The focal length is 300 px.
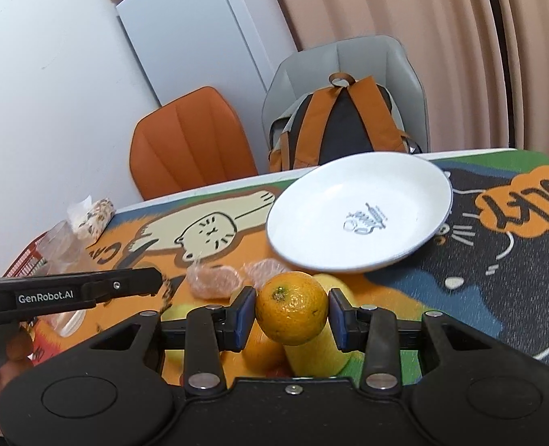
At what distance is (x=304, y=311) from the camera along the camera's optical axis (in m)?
0.122

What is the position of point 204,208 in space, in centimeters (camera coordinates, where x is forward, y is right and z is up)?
(53.5, -12.6, 2.7)

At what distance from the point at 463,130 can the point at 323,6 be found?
0.918 m

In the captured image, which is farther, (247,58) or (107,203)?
(247,58)

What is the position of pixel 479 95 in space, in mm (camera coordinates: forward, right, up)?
(1106, 971, 613)

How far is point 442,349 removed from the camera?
6.6 centimetres

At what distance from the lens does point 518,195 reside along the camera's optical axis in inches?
10.37

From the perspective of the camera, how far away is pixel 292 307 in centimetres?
12.2

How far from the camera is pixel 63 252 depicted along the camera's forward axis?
0.395 m

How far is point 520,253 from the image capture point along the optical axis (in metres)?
0.213

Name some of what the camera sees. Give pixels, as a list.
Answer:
- red basket (32, 252)

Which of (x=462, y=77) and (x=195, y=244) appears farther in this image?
(x=462, y=77)

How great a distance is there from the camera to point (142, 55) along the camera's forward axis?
3.426 feet

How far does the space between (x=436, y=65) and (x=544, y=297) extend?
133.6 cm

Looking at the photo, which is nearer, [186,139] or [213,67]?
[213,67]

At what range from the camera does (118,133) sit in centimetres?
103.4

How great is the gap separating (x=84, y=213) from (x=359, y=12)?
1.343 meters

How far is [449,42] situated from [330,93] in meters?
0.863
